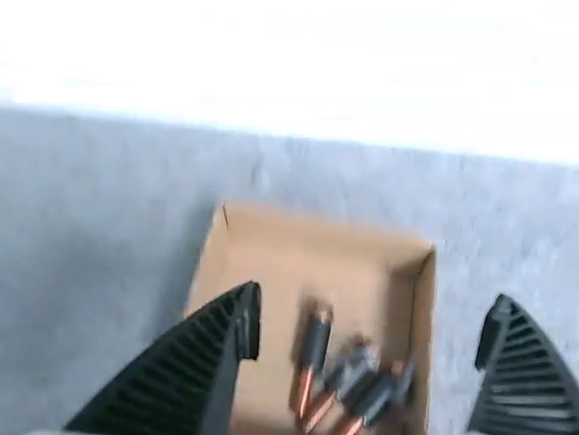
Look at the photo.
proximity winner the point at (250, 343) vs the box at pixel (267, 270): the point at (250, 343)
camera-to-point at (43, 135) distance: 0.450 m
the white wall at pixel (287, 34) observed depth: 0.354 m
point-to-point distance the white wall at pixel (287, 34)–the box at pixel (267, 270): 0.179 m
the point at (283, 346) depth (from camera): 0.351 m
